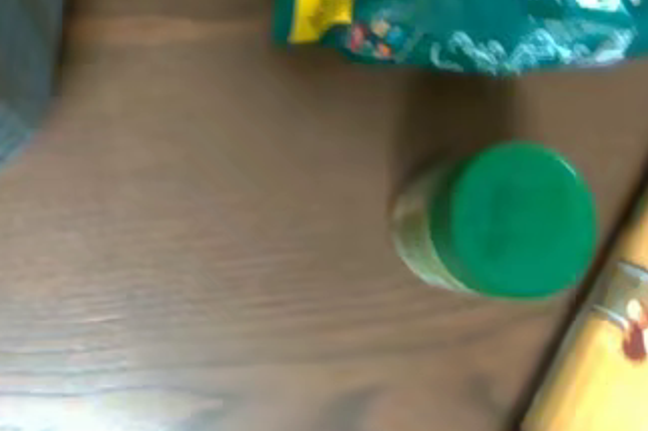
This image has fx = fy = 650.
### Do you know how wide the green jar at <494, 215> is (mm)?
The width across the green jar at <494, 215> works out to 61 millimeters.

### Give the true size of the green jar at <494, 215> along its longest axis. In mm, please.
The span of the green jar at <494, 215> along its longest direction is 98 millimeters.

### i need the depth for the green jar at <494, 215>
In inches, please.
The distance from the camera to the green jar at <494, 215> is 10.6 inches.

